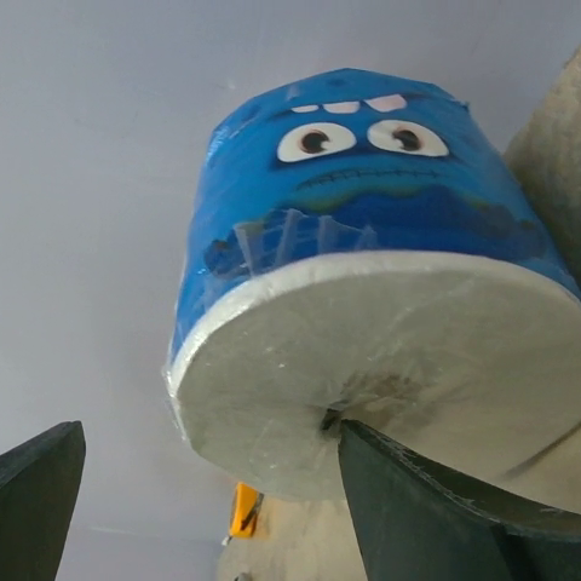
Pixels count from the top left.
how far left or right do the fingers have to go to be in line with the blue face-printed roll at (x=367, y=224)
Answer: 3.4 centimeters to the right
